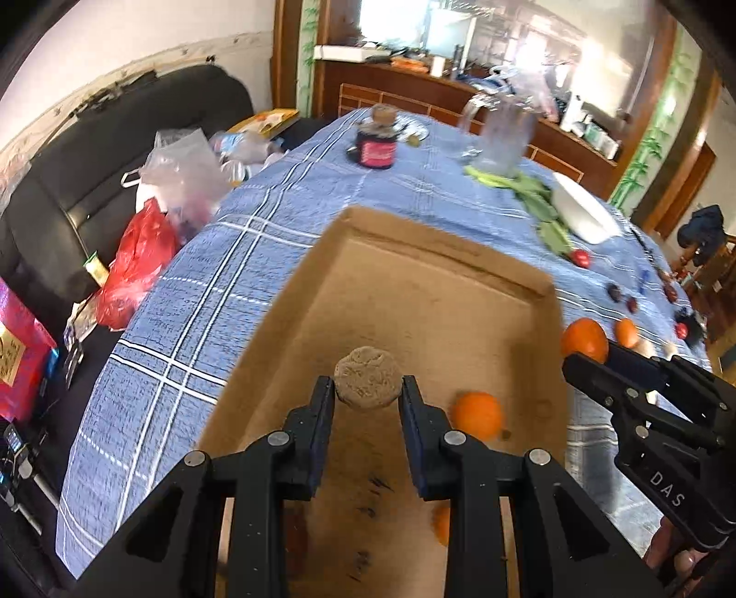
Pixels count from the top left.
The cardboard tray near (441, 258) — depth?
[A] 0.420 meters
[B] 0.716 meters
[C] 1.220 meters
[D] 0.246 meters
[D] 0.246 meters
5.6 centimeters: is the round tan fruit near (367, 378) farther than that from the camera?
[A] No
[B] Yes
[B] Yes
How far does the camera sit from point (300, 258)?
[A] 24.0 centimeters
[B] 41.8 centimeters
[A] 24.0 centimeters
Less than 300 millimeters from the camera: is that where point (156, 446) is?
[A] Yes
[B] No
[A] Yes
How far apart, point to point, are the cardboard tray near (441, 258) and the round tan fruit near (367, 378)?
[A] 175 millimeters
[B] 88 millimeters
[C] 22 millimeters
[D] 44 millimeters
[A] 175 millimeters
